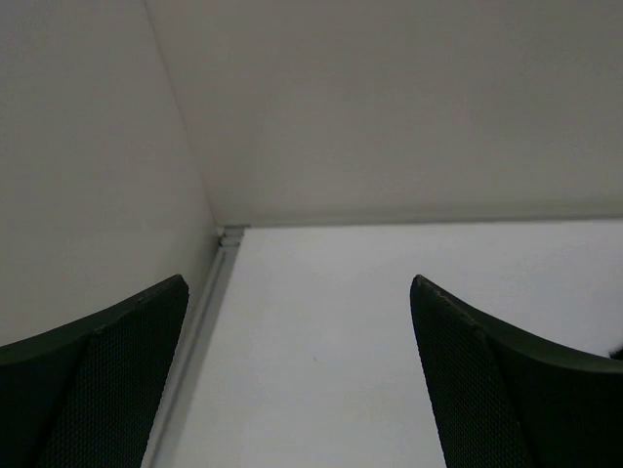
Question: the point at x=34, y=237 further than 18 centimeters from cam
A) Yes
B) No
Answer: A) Yes

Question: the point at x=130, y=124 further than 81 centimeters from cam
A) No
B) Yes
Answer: A) No

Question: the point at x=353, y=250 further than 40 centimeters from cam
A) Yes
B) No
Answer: A) Yes

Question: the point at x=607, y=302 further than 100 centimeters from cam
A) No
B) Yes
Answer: A) No

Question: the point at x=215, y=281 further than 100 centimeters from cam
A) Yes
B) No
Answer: B) No

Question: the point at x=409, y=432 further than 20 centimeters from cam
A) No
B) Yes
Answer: B) Yes

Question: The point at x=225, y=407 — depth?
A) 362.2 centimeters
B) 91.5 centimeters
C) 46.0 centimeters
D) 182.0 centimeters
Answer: C) 46.0 centimeters

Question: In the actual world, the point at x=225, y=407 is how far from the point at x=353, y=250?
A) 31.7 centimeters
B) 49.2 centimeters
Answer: A) 31.7 centimeters

